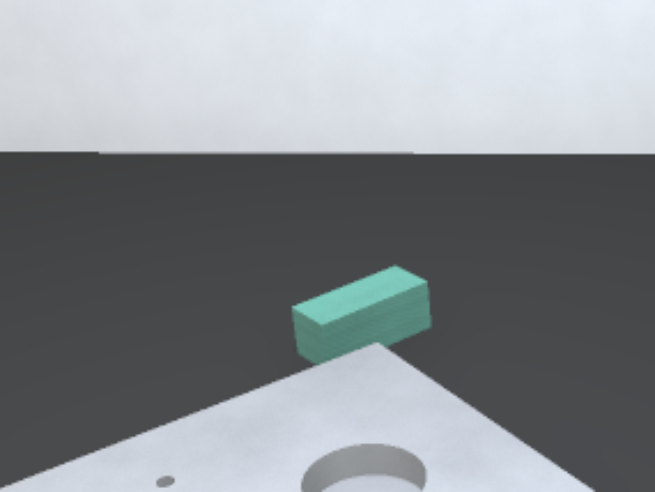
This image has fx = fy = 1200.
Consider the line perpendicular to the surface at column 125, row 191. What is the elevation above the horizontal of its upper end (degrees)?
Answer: 90 deg
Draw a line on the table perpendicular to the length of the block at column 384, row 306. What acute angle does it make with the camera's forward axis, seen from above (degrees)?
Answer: 34 deg
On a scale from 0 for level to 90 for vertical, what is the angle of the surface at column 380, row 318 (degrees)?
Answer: 90 deg
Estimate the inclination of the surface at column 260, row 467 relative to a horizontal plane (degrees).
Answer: 0 deg
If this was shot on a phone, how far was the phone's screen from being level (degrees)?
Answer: 66 deg
